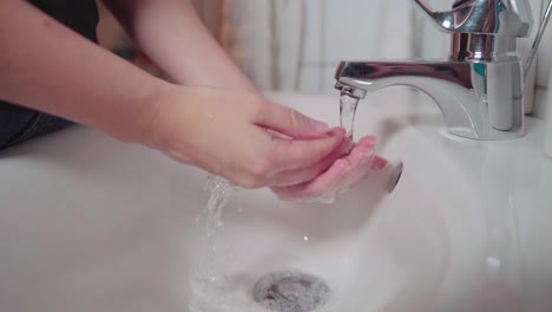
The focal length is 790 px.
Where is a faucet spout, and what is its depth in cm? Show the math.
Location: (451, 91)
Edges: (337, 67), (521, 108)
Span in the image = √((521 − 337)² + (108 − 67)²) = 189 px
Real span ≈ 14.0 cm
Depth = focal length × real span ÷ span in the image = 790 × 14.0 ÷ 189 = 58.5 cm
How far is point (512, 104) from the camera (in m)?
0.590
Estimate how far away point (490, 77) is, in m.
0.579
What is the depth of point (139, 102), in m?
0.480
